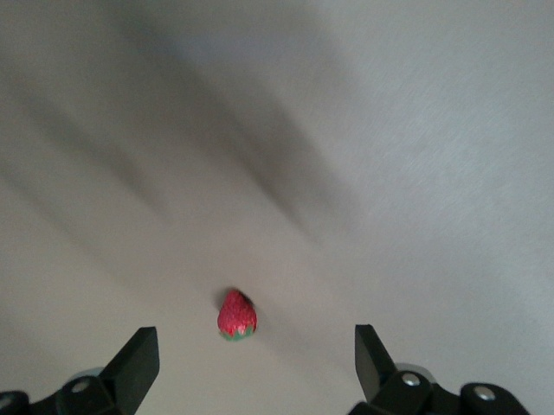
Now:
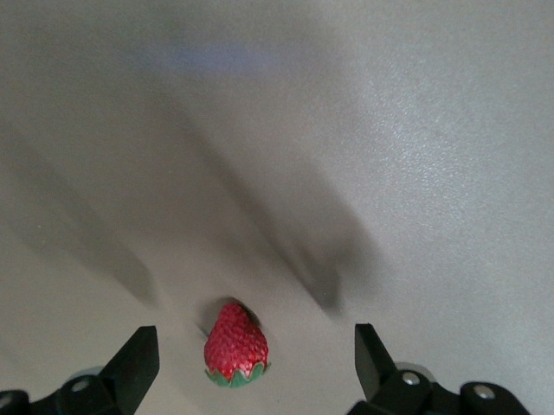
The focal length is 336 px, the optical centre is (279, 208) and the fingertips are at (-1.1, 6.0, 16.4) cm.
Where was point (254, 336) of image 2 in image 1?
[247, 310]
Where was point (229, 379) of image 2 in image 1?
[232, 335]
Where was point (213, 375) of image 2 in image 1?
[223, 334]
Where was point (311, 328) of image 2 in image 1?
[298, 304]
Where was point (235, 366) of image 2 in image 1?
[234, 327]
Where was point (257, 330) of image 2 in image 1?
[249, 306]
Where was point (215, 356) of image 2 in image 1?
[223, 323]
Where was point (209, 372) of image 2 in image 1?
[220, 332]
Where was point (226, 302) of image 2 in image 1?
[229, 290]
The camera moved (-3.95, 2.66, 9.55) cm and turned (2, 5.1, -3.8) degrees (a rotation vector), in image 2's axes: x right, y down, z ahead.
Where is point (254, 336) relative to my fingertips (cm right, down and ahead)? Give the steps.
Same point in image 1: (247, 310)
Lens distortion: small
With the camera's turn undone = (247, 310) rotated by (-2, -5.1, 3.8) degrees = (209, 321)
Disparity in x = 209 − 254 = -45 px
Pixels from centre = 209 − 279 = -70 px
Depth = (focal length × move right − pixels from centre × move ahead) ÷ disparity = (336 × (-3.95) − (-70) × 9.55) ÷ (-45) = (-1327.2 − (-668.5)) ÷ (-45) = -658.7 ÷ (-45) = 14.6 cm
Right of the camera = (x − centre x) × depth ÷ focal length = (254 − 279) × 14.6 ÷ 336 = -1.1 cm
Down from the camera = (y − centre y) × depth ÷ focal length = (336 − 208) × 14.6 ÷ 336 = 5.6 cm
From the fingertips = (right, down, depth) − fingertips = (-1.1, 5.6, 14.6) − (-1.1, 6.0, 16.4) = (0.0, -0.4, -1.8) cm
Between the fingers? yes
